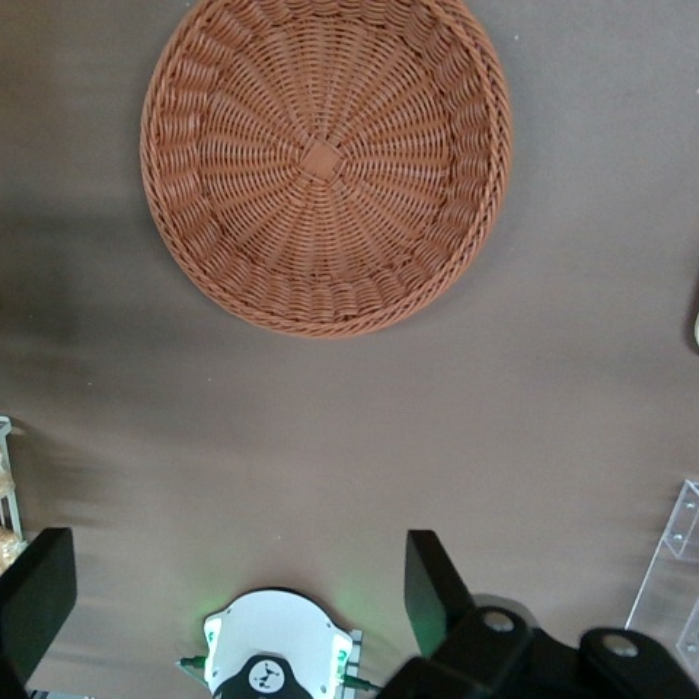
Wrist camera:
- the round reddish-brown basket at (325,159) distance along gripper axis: 0.353 m
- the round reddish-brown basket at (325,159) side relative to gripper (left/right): right
